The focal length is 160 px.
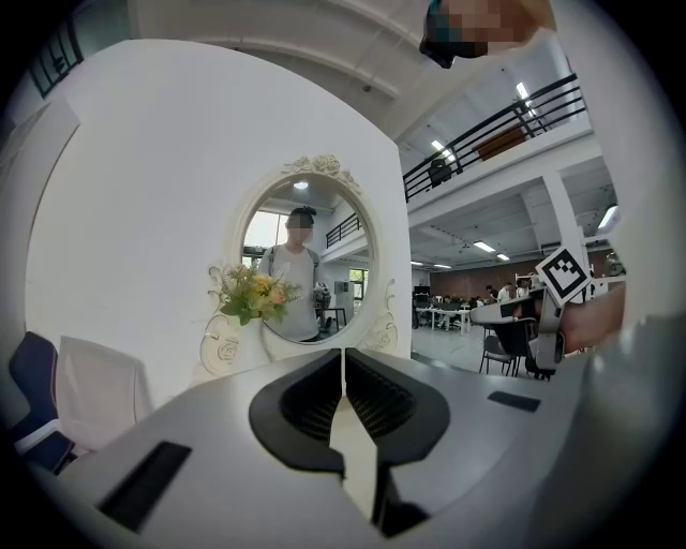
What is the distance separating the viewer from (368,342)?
1.796ft

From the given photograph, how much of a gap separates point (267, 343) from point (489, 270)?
695.4 cm

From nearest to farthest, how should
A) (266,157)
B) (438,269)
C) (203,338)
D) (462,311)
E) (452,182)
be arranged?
(203,338), (266,157), (452,182), (462,311), (438,269)

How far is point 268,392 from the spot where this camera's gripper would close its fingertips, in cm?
6.6

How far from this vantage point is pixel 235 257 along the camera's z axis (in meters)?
0.381

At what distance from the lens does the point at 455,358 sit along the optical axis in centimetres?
300.6

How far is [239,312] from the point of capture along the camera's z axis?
0.910ft

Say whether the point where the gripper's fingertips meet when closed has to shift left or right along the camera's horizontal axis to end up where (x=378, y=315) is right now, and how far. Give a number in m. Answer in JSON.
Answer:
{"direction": "right", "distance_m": 0.127}

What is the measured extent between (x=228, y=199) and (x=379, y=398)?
54.0 centimetres

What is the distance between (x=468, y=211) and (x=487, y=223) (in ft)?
3.858

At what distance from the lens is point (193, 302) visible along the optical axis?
0.329m

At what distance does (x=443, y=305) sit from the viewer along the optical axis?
16.753 feet

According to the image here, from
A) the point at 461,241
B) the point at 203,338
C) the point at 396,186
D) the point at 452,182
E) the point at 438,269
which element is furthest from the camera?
the point at 438,269

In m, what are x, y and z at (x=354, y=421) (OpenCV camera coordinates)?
(0.033, 0.406, 0.349)

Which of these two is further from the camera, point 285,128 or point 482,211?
point 482,211

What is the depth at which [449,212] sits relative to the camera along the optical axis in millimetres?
2376

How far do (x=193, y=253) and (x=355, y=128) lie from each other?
0.872 meters

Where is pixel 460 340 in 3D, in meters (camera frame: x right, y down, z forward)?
(3.577, 2.030, 4.051)

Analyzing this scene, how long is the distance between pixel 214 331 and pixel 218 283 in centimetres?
12.7

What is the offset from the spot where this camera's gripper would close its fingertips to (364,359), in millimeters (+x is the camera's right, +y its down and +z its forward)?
(6, -1, -19)

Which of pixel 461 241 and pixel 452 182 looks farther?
pixel 461 241

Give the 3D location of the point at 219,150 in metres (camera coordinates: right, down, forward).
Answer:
(-0.394, -0.395, 0.369)

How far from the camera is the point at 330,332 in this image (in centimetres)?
52.3

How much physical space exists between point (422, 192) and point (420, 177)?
52.8 centimetres

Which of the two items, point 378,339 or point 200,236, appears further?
point 378,339

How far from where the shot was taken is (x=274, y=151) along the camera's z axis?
1.467ft

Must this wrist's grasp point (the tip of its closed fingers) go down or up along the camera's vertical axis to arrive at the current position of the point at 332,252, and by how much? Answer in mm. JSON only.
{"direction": "up", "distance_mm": 130}
